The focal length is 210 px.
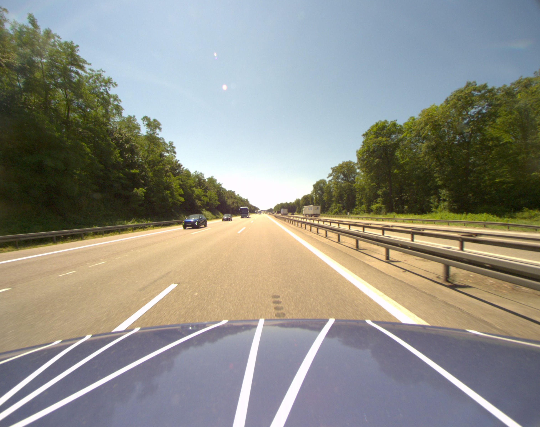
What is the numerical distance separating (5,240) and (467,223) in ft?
125

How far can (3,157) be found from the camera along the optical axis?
13.5 m

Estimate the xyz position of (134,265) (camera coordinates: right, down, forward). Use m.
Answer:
(-4.74, 1.79, 6.95)

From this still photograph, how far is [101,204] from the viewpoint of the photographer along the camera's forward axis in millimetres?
23688

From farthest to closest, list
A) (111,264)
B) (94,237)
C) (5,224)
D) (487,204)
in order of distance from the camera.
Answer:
(487,204), (94,237), (5,224), (111,264)

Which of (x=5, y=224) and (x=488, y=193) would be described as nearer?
(x=5, y=224)

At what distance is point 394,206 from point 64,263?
2845 inches

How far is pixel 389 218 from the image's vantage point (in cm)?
3830

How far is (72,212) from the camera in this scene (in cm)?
1921

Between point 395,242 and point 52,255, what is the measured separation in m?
16.7

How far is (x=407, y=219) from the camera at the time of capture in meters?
33.4

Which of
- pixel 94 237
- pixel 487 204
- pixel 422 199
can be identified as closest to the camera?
pixel 94 237

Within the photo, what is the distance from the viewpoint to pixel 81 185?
2121 cm

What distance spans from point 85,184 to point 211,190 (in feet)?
178

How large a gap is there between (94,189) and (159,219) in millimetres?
10298

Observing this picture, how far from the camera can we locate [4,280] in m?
5.55

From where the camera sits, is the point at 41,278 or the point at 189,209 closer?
the point at 41,278

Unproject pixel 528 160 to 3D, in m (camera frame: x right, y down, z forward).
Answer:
(38.76, -7.90, 33.01)

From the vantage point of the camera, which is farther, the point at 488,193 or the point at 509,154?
the point at 488,193

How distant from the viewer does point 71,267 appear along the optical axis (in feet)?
22.1

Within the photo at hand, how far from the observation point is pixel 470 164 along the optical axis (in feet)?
126

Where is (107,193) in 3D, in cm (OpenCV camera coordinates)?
(-2135, -258, 2613)

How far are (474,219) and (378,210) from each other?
44.8m
